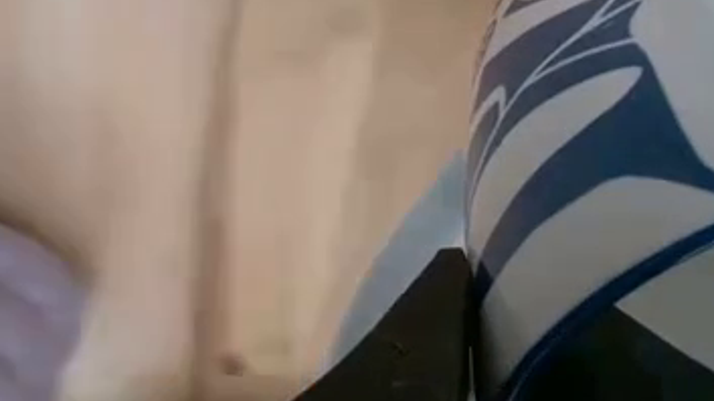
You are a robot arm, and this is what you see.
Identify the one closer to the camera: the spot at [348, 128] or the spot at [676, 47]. the spot at [676, 47]
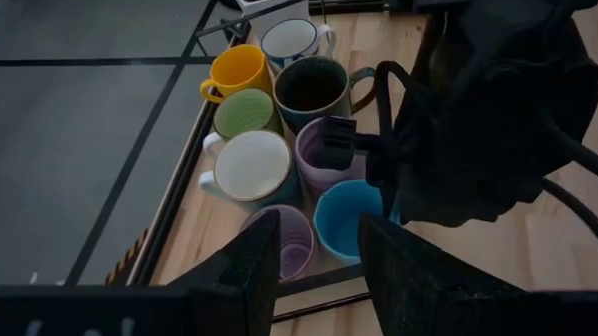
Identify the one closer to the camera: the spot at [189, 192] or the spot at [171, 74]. the spot at [189, 192]
